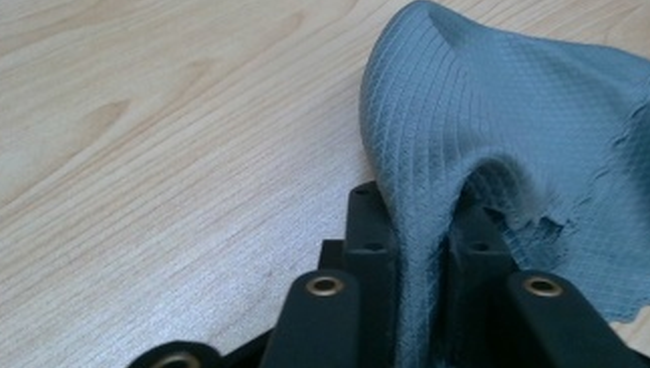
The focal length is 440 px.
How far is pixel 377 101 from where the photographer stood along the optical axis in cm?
11.3

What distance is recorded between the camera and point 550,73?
0.523ft

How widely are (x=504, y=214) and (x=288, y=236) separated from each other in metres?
0.067

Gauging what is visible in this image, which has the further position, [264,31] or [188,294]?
[264,31]

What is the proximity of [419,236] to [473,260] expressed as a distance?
16 mm

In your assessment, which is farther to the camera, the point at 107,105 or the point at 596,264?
the point at 107,105

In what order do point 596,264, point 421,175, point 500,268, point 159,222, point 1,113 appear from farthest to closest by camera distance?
1. point 1,113
2. point 159,222
3. point 596,264
4. point 421,175
5. point 500,268

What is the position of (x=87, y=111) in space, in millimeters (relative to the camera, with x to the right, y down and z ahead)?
(-88, -27, 171)

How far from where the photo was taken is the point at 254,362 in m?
0.069

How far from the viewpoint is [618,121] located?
0.151 m

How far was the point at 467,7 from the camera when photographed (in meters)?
0.203

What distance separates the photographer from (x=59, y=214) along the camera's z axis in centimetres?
14.8

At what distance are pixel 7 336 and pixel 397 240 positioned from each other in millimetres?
115

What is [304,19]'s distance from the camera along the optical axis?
198 mm

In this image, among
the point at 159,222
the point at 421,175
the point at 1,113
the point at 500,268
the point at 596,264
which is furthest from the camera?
the point at 1,113

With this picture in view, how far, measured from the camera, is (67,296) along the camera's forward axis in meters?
0.134

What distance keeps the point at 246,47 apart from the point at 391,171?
115 millimetres

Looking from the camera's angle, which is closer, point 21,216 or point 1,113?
point 21,216

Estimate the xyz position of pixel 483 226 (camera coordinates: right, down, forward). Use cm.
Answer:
(3.3, 0.9, 8.6)

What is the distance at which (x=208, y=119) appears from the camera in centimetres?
16.8

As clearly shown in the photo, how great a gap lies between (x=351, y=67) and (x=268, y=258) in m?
0.088

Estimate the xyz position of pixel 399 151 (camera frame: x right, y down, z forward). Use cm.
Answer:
(1.8, -0.8, 10.2)

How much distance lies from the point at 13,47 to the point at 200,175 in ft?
0.338
